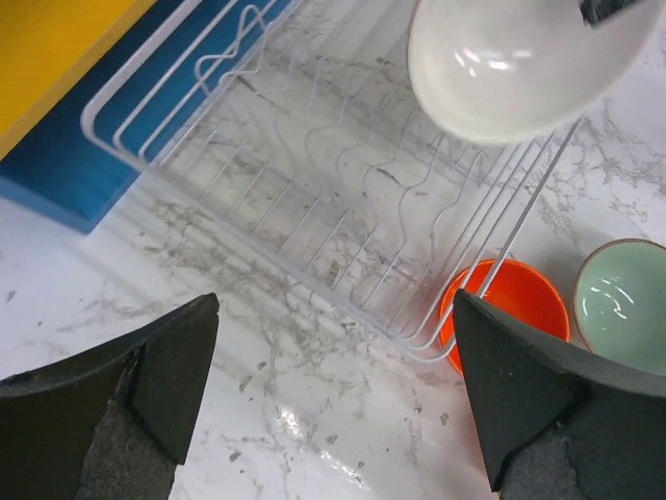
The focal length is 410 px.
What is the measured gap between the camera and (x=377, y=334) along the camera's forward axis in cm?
38.2

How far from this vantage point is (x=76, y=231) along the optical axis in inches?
15.06

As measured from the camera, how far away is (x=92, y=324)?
36.7 cm

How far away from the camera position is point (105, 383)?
0.08 m

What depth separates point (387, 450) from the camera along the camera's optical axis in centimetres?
36.2

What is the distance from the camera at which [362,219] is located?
403mm

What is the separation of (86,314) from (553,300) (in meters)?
0.41

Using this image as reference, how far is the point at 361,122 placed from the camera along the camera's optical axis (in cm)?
42.4

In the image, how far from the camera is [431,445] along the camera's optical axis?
0.37m

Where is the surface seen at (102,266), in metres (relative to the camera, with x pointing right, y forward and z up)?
(-0.221, 0.378, -0.014)

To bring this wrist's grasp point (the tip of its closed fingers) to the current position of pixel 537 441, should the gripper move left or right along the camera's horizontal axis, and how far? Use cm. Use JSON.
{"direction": "right", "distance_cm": 4.4}

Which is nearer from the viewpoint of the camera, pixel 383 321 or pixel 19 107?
pixel 19 107

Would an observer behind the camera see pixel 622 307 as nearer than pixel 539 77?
No

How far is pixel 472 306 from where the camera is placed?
0.13m

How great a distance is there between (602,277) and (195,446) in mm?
396

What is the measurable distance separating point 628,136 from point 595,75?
0.977ft

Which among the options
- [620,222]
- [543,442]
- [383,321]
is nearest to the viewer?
[543,442]

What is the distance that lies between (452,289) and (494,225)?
0.11 m

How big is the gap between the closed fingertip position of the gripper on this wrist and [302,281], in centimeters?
23.7

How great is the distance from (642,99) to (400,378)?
0.41 metres

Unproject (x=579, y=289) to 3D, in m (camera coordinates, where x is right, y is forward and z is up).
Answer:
(0.207, 0.348, -0.032)

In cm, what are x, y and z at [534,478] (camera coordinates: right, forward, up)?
(4.2, 8.8, -4.9)

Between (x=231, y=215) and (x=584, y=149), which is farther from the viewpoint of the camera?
(x=584, y=149)

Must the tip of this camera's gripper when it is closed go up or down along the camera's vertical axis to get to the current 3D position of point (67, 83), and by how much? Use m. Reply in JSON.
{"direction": "up", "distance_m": 0.130}

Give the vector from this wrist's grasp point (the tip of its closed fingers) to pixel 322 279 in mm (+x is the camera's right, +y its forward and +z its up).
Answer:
(-14, 240, -8)

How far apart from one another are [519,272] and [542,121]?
6.42 inches

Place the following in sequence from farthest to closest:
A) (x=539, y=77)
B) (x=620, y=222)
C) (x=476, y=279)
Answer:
(x=620, y=222)
(x=476, y=279)
(x=539, y=77)
